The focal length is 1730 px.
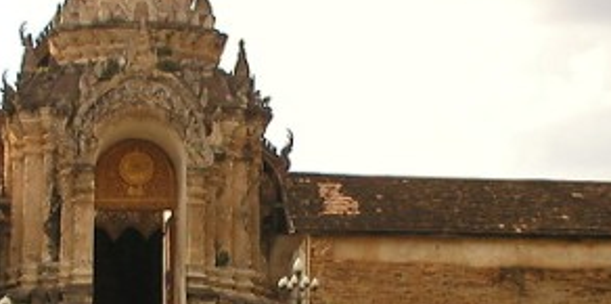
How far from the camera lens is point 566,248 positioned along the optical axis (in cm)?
3377

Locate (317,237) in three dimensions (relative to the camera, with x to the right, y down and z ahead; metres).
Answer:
(0.22, 1.62, 32.87)

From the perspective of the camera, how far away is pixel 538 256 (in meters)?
33.7

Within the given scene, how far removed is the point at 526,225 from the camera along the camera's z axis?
3383 centimetres

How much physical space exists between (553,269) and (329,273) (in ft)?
14.4

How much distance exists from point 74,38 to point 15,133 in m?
3.11

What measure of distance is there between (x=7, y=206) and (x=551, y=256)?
34.7 ft

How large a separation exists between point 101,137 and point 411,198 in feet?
20.9

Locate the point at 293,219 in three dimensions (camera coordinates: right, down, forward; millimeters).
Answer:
(-221, 1273, 32973)

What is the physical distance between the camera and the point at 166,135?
108ft

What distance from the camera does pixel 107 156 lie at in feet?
112

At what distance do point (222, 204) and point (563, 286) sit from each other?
6.76 meters

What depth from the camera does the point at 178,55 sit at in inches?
1399

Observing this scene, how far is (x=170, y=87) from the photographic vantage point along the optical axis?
1264 inches

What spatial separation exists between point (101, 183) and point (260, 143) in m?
3.22

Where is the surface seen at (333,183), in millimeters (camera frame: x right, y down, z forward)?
(558, 622, 34440)

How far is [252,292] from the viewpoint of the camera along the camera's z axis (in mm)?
32608

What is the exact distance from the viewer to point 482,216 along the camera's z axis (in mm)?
33946
